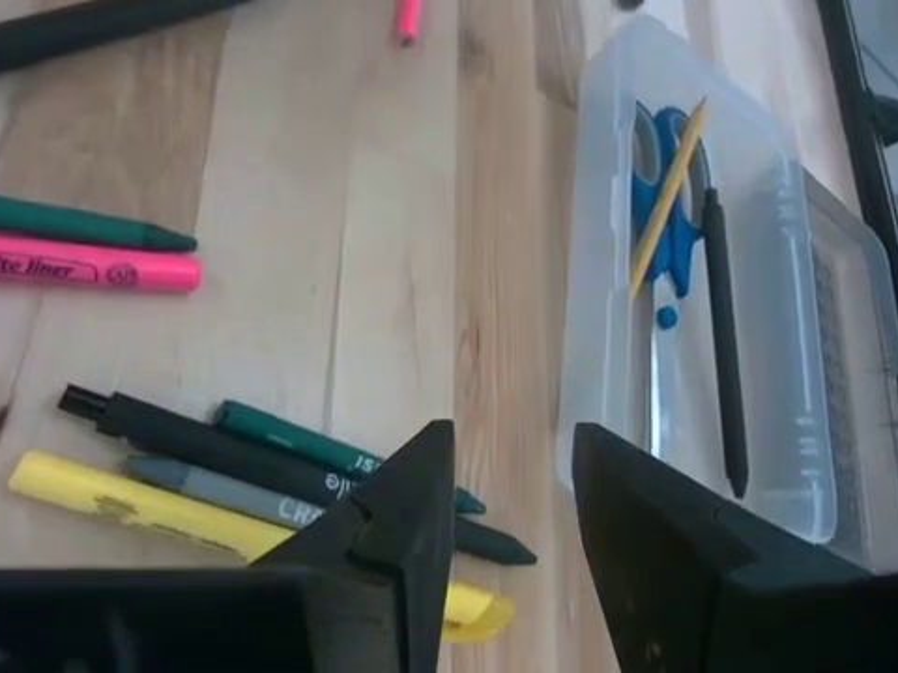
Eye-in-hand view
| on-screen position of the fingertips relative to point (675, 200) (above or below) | Below. |
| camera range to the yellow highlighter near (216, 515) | 14.4 cm. |
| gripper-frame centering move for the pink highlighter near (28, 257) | Left 10.6 cm; up 2.6 cm. |
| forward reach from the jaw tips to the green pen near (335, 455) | 4.9 cm. |
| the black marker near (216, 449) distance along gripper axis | 3.3 cm. |
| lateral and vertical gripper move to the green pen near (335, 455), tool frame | Left 4.5 cm; down 3.2 cm. |
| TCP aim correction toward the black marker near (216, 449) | Left 7.0 cm; down 2.1 cm. |
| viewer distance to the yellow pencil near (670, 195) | 27.4 cm. |
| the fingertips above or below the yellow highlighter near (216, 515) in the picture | Above. |
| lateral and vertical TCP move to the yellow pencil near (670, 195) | Right 8.4 cm; up 2.1 cm. |
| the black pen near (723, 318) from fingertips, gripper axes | Right 11.0 cm; down 3.3 cm; forward 17.1 cm. |
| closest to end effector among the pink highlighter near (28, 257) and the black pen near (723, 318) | The pink highlighter. |
